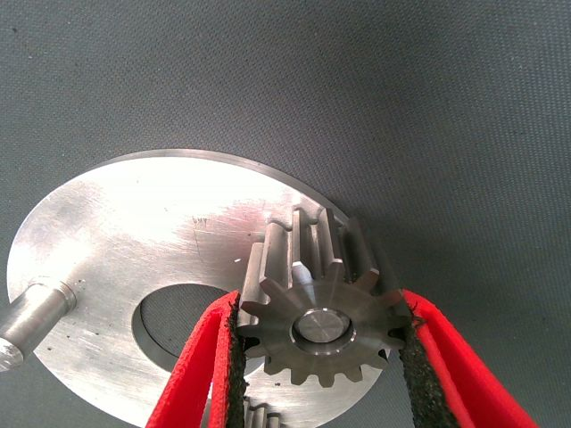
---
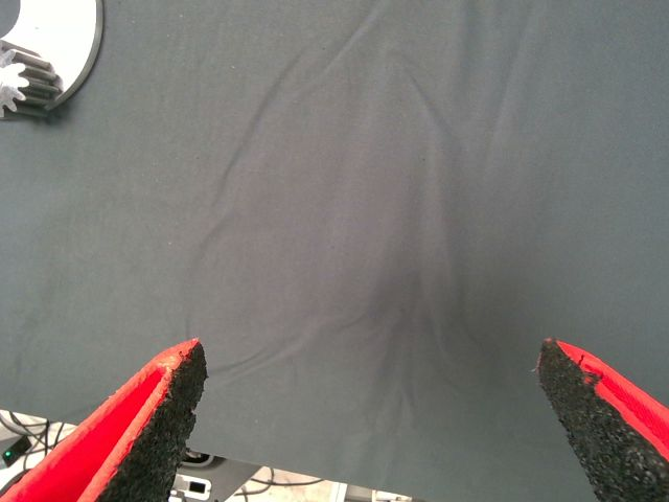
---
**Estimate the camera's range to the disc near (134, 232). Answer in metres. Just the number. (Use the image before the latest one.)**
0.097

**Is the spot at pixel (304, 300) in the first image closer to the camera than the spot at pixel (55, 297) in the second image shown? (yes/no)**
yes

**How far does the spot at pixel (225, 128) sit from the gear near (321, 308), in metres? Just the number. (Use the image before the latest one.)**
0.051

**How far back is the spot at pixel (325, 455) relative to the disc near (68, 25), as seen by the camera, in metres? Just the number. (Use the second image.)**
0.067

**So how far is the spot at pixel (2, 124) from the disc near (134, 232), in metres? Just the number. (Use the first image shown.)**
0.044

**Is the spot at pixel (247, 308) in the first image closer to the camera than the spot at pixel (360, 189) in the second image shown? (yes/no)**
yes

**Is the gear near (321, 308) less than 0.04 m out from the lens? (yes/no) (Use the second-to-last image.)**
no

